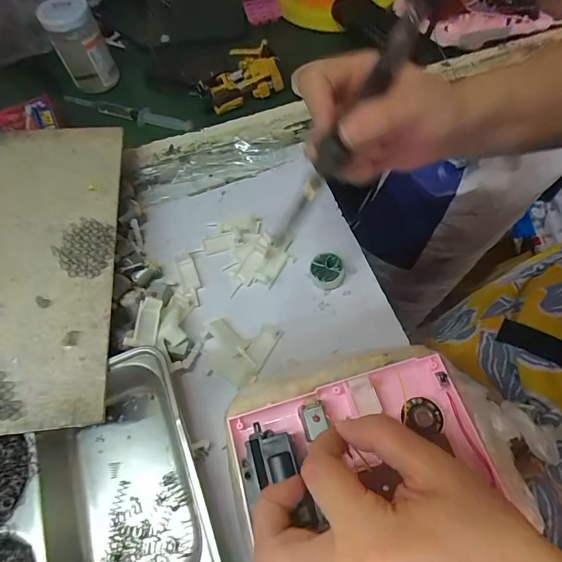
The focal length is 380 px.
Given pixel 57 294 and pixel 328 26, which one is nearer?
pixel 57 294

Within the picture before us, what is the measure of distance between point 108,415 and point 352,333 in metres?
0.218

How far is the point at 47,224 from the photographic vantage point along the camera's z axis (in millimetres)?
342

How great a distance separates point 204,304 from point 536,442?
282 millimetres

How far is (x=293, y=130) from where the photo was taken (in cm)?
45.5

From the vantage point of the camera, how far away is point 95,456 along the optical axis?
0.302 meters

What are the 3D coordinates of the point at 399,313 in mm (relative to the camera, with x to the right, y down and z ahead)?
(294, 80, 935)

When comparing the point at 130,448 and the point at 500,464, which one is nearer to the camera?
the point at 500,464

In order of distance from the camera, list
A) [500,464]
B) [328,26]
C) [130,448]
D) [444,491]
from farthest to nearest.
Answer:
[328,26] > [130,448] > [500,464] > [444,491]

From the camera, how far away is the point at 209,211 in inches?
16.42

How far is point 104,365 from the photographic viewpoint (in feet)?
0.964

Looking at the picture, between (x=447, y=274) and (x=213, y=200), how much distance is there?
0.542 m

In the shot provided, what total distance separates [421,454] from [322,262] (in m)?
0.200

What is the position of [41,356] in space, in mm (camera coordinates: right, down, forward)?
(-184, 58, 291)

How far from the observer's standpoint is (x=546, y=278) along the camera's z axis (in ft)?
1.296

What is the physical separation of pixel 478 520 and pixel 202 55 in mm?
648

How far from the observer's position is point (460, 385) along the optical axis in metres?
0.277

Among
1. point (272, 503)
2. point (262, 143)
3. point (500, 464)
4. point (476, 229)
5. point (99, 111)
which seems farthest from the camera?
point (476, 229)

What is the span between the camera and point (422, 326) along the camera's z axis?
3.258 feet

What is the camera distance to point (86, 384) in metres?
0.286

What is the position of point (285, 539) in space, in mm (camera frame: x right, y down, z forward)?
(2, 121, 177)

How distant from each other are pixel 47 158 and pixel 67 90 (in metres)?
0.219

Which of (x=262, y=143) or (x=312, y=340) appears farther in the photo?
(x=262, y=143)
